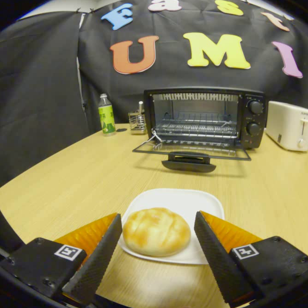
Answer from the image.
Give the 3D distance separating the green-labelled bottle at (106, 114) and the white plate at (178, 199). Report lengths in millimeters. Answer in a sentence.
Measured point to point, the green-labelled bottle at (106, 114) and the white plate at (178, 199) are 490 millimeters apart.
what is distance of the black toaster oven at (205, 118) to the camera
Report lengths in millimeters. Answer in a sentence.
In camera coordinates, the black toaster oven at (205, 118) has a depth of 571 millimeters.
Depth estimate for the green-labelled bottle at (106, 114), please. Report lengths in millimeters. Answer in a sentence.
The camera sees the green-labelled bottle at (106, 114) at a depth of 564 millimeters.
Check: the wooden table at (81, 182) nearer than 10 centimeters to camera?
No.
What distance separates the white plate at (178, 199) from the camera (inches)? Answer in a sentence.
The distance between the lens and the white plate at (178, 199) is 8.9 inches.
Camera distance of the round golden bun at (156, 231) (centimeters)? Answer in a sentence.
The distance between the lens and the round golden bun at (156, 231) is 13.3 centimeters.
